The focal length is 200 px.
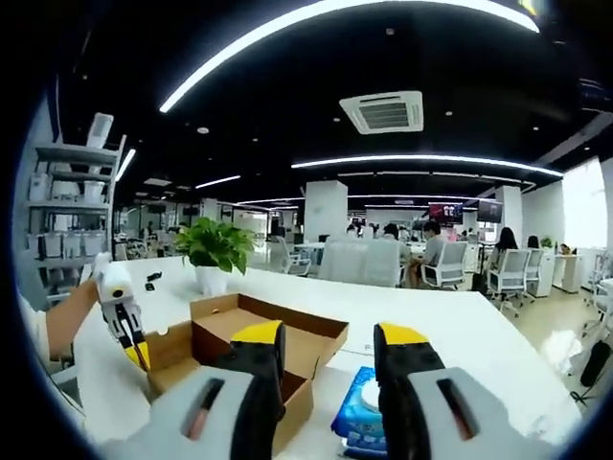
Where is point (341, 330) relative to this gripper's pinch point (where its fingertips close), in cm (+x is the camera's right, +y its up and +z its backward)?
(2.4, -13.0, -23.0)

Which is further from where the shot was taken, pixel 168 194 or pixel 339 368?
pixel 168 194

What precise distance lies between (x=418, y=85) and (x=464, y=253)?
2.130 metres

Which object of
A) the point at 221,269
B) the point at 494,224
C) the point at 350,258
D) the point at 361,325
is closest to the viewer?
the point at 361,325

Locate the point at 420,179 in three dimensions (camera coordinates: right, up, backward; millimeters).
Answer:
(2536, 1418, -4737)

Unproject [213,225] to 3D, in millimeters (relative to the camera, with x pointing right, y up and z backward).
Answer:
(-446, 33, -732)

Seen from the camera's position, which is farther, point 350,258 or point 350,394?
point 350,258

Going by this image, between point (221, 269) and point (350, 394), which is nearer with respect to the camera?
point (350, 394)

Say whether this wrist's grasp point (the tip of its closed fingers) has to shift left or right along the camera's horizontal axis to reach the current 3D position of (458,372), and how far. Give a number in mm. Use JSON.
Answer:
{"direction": "right", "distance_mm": 39}

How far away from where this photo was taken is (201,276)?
0.714 m

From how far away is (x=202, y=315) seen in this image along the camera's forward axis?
362 mm

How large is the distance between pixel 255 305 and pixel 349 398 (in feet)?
1.119

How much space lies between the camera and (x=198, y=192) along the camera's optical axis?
4797mm

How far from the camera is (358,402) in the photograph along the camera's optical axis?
0.508 ft

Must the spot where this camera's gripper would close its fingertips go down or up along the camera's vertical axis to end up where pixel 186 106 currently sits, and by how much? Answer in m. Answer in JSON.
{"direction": "up", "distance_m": 1.823}

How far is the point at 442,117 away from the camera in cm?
210.7

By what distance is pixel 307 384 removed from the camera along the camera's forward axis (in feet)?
0.682

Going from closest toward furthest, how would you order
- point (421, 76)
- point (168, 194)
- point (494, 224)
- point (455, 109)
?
point (421, 76) < point (455, 109) < point (494, 224) < point (168, 194)

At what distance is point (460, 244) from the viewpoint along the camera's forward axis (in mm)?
2115

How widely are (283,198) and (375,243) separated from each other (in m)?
4.063

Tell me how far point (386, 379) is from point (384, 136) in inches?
137.64

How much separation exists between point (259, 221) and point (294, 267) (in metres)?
2.350

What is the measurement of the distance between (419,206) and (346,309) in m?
4.655

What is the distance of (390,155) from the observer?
354.9 cm

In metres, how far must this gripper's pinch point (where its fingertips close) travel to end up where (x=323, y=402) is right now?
0.263

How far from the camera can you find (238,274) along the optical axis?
114.9 centimetres

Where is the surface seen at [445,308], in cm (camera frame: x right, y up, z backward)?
(48.0, -29.1, -64.7)
